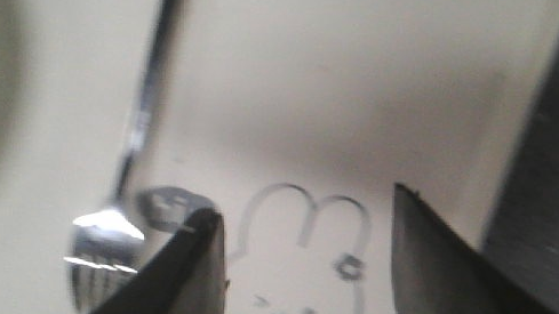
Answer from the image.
> If only the right half of the picture were blacked out, would the fork at column 108, row 246 be mostly blacked out too?
No.
> If the fork at column 108, row 246 slid a bit leftward in the camera's view, would the room between it and the gripper become smaller or larger?
Larger.
